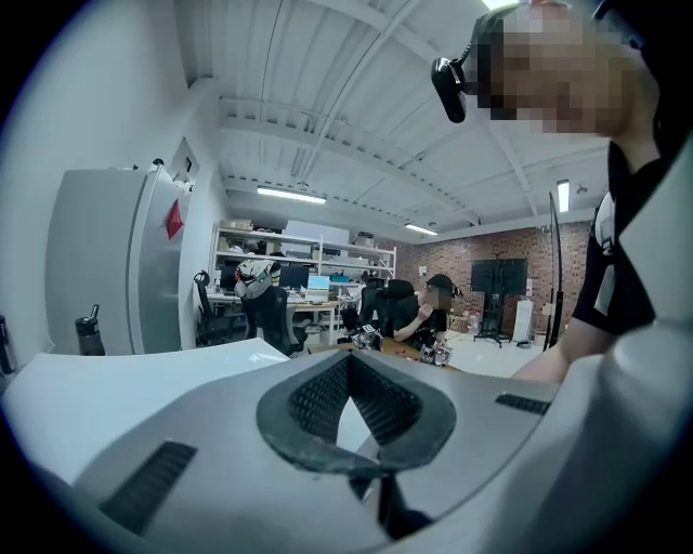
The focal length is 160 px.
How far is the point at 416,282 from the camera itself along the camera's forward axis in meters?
5.075

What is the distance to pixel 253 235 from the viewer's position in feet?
9.202

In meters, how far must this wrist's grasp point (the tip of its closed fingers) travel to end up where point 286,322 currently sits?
1.435

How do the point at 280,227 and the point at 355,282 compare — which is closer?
the point at 355,282

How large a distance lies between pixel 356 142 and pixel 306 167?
81.7 centimetres

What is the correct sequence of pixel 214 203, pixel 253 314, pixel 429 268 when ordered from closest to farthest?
pixel 253 314
pixel 214 203
pixel 429 268

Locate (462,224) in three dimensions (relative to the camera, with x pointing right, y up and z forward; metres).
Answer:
(3.287, 1.354, 4.037)

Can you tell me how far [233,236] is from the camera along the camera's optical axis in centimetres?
277.7

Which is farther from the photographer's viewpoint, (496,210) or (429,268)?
(429,268)

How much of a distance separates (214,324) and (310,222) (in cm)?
301.3

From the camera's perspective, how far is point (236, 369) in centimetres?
20.1

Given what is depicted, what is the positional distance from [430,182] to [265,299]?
310.8 cm

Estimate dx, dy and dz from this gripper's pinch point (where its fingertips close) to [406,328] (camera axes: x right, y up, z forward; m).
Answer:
(0.482, -0.422, 1.176)

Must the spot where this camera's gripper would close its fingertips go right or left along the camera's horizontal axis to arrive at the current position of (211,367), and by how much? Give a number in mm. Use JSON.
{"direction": "left", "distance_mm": 217}

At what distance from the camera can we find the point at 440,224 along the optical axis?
4.385 m

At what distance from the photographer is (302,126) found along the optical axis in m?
1.571

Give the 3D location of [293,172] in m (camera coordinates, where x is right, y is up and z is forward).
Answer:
(-0.962, 1.773, 2.588)

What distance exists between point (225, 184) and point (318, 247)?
7.656 ft

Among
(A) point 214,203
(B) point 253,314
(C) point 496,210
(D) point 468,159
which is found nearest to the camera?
(B) point 253,314

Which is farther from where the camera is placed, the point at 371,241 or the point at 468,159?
the point at 371,241

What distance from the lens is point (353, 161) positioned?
79.57 inches

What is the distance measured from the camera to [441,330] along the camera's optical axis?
1280mm

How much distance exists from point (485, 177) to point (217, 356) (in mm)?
3533

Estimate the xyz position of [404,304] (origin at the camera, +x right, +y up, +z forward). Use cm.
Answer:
(48.9, -28.6, 136.3)

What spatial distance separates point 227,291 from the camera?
7.630 feet

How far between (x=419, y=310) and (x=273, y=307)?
4.055 ft

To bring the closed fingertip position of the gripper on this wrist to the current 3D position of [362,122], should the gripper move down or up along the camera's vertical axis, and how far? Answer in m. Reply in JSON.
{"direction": "up", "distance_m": 1.790}
